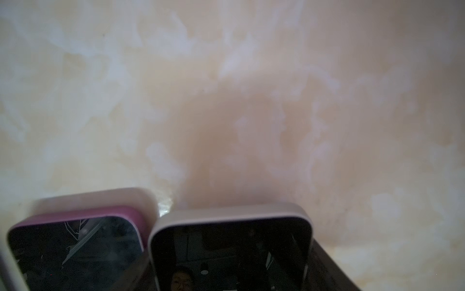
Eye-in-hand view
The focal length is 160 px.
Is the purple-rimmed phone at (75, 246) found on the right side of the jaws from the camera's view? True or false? false
